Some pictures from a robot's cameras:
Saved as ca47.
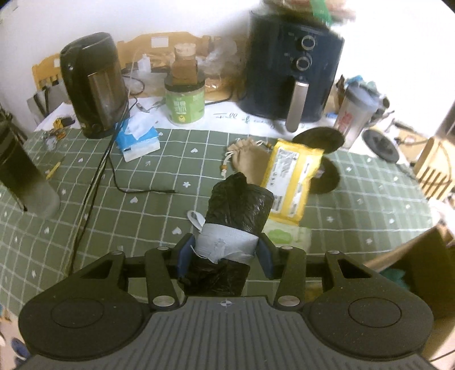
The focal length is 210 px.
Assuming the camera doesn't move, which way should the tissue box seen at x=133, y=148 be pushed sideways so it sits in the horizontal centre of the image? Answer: Right
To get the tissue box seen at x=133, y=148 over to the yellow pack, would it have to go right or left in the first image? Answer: Right
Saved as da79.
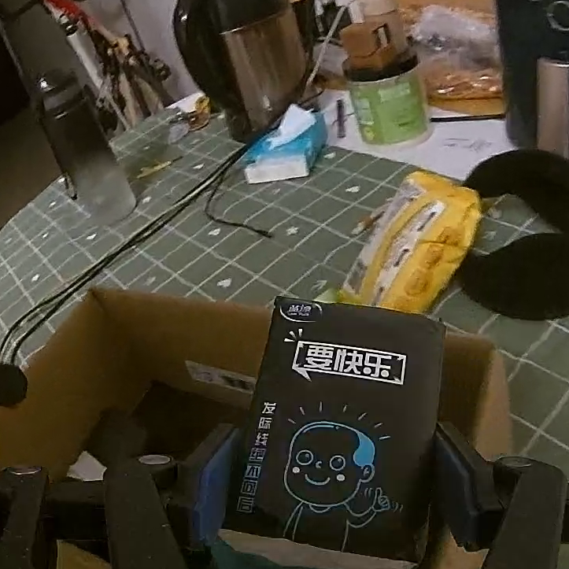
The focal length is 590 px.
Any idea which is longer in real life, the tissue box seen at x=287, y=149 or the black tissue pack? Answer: The tissue box
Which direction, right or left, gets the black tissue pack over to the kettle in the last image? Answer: Left
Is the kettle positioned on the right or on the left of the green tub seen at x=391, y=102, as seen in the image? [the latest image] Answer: Left
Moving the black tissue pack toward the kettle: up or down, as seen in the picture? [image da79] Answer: Up
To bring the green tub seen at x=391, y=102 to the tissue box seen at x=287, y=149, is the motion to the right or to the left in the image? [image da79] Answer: Left
